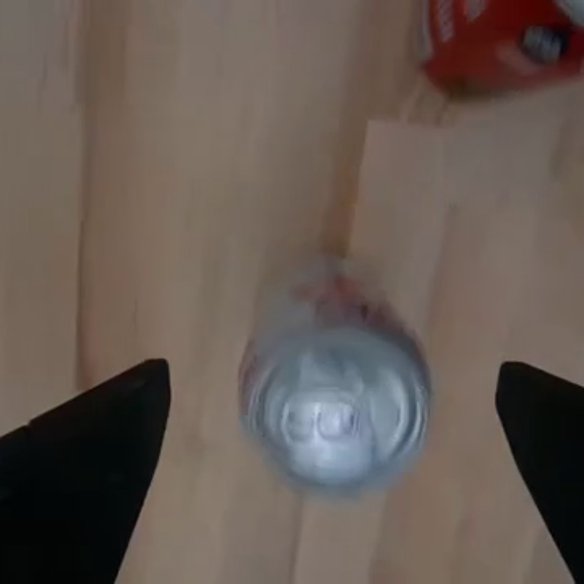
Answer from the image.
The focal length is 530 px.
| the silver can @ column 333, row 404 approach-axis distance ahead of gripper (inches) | 1.6 |
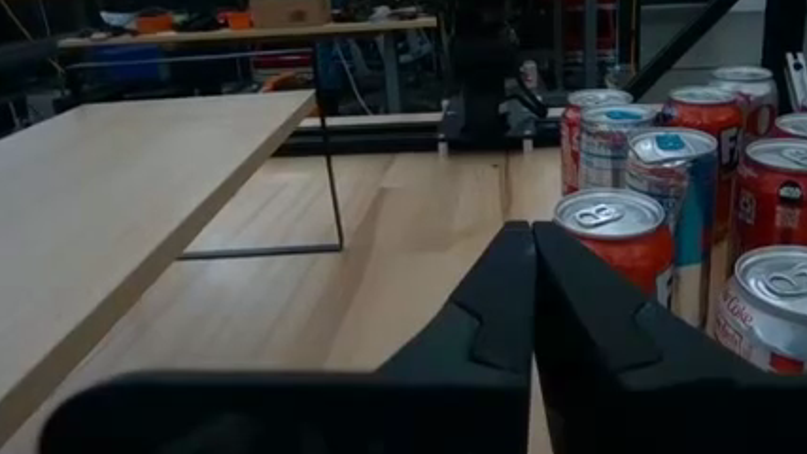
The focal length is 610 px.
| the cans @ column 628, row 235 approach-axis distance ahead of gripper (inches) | 5.4 |
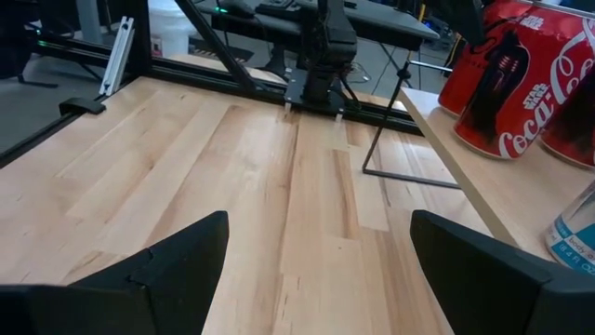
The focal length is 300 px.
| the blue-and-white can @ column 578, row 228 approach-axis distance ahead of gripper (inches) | 2.1 |
